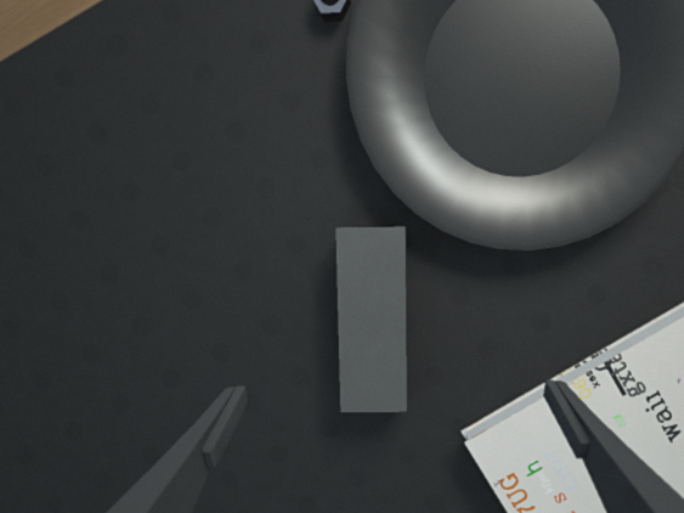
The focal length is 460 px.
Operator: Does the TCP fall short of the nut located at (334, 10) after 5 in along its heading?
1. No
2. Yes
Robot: 2
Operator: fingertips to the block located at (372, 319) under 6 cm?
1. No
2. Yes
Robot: 1
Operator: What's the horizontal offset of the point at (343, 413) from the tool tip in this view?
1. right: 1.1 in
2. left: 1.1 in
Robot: 2
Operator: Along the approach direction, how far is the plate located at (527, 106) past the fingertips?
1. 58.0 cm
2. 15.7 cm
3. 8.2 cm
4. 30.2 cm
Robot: 2
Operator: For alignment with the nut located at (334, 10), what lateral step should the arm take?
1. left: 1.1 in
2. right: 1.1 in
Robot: 1
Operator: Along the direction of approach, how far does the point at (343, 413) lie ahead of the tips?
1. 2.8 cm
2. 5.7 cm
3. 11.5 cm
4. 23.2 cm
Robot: 3
